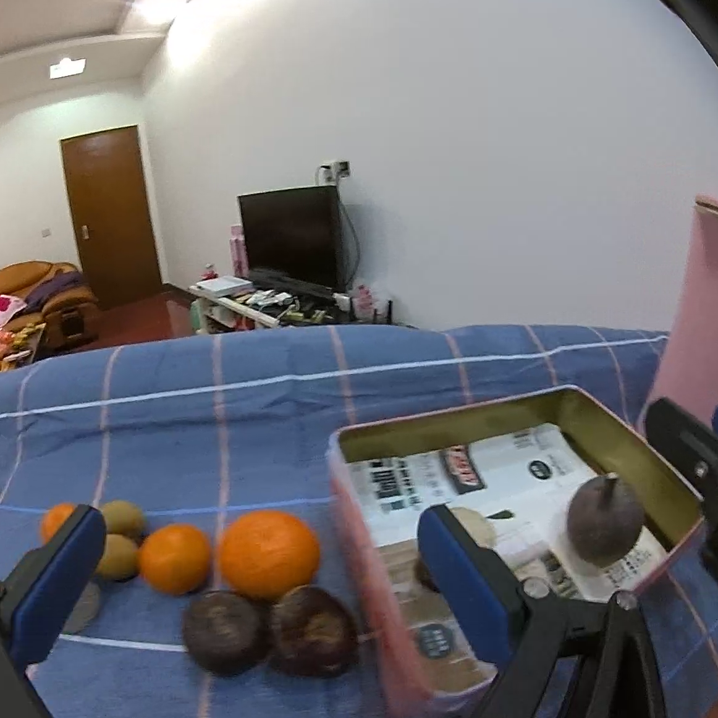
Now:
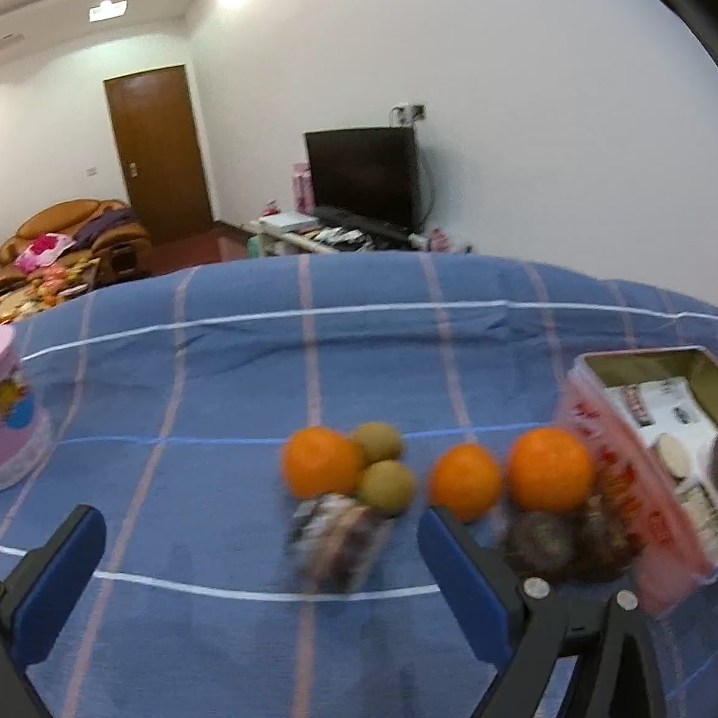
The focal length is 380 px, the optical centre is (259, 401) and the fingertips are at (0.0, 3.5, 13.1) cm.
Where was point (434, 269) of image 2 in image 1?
[221, 352]
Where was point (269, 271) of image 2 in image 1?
[89, 366]
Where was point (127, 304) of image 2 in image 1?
out of view
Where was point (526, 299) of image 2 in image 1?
[318, 370]
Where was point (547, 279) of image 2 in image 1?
[351, 344]
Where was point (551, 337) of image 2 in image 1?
[348, 406]
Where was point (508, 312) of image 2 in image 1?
[294, 386]
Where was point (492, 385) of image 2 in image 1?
[270, 462]
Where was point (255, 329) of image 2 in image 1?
[66, 418]
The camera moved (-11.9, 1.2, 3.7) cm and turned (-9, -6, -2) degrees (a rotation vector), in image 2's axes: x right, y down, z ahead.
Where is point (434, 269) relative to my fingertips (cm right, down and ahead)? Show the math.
Same point in image 1: (221, 352)
Lens distortion: too large to triangulate
Estimated depth ~ 23.5 cm
Right of the camera ~ 12.4 cm
Down from the camera ~ -9.3 cm
From the fingertips = (right, down, depth) - fingertips = (12.4, -9.3, 23.5) - (0.0, 3.5, 13.1) = (12.4, -12.8, 10.4) cm
Between the fingers? no
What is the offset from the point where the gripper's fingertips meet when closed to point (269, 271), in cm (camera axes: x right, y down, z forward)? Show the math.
Same point in image 1: (89, 366)
Lens distortion: too large to triangulate
Estimated depth ~ 26.1 cm
Right of the camera ~ 0.8 cm
Down from the camera ~ -9.3 cm
From the fingertips = (right, down, depth) - fingertips = (0.8, -9.3, 26.1) - (0.0, 3.5, 13.1) = (0.8, -12.8, 13.0) cm
Between the fingers? no
